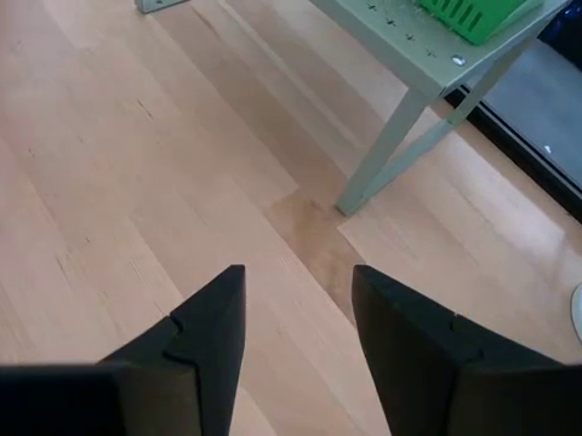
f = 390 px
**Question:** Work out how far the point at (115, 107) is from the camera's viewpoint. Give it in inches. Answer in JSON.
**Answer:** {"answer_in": 13.6}

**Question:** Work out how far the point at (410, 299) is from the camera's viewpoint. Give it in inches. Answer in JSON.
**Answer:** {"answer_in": 3.3}

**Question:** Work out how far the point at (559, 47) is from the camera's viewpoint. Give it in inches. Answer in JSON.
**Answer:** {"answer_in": 92.1}

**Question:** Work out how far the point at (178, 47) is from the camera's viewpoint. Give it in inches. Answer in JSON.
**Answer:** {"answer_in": 15.9}

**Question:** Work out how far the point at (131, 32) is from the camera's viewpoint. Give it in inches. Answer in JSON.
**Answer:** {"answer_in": 15.6}

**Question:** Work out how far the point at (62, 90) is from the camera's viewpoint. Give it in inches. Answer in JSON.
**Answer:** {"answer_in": 13.3}

